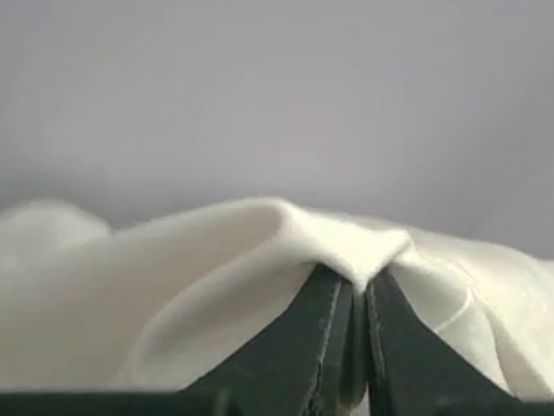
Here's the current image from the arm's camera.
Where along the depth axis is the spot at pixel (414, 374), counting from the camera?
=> Roughly 0.084 meters from the viewpoint.
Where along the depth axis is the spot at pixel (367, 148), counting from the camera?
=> Roughly 0.638 meters from the viewpoint.
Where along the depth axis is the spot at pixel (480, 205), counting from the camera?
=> Roughly 0.836 meters from the viewpoint.
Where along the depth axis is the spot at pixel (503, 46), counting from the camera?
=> Roughly 0.593 meters from the viewpoint.
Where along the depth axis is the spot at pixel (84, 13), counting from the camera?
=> Roughly 0.404 meters from the viewpoint.
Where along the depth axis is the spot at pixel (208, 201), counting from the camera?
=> Roughly 0.608 meters from the viewpoint.
